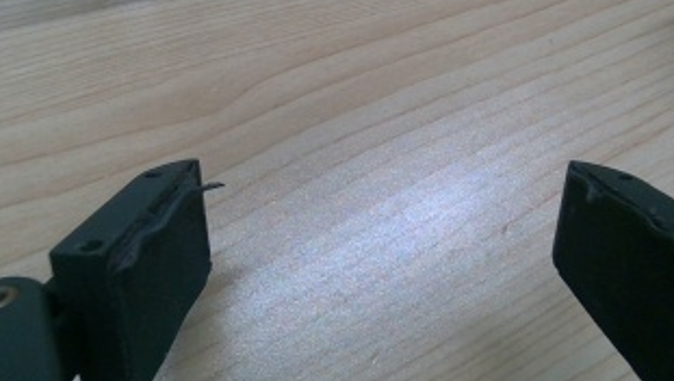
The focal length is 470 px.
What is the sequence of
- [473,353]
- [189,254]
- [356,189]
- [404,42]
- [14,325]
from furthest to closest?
[404,42] > [356,189] > [473,353] > [189,254] > [14,325]

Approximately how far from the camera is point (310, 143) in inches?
5.40

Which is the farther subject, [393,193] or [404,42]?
[404,42]

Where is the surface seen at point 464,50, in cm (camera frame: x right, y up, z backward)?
(4.5, 4.9, -16.3)

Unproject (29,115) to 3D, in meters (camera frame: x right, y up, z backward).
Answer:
(-0.085, 0.021, -0.132)

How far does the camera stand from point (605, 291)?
8.5 centimetres

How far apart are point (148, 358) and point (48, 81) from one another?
4.01 inches

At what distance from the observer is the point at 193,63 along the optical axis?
0.486ft

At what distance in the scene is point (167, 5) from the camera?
16.0 cm

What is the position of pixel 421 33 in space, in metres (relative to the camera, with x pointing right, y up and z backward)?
(0.030, 0.056, -0.166)

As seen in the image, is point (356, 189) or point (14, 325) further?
point (356, 189)

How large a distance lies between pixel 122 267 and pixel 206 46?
10.2cm

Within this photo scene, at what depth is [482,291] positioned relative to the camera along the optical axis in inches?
4.68

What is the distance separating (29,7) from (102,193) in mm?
77

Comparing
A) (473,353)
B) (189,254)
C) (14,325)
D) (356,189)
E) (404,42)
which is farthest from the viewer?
(404,42)

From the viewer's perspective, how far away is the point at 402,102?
14.9 cm

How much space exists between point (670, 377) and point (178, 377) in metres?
0.093

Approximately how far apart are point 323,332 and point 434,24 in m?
0.116

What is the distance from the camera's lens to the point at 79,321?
6.8cm

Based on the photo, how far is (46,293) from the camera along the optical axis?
0.068 meters

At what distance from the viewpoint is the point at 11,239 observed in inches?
4.52

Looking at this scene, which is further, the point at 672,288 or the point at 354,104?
the point at 354,104

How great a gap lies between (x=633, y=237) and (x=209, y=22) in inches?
5.44
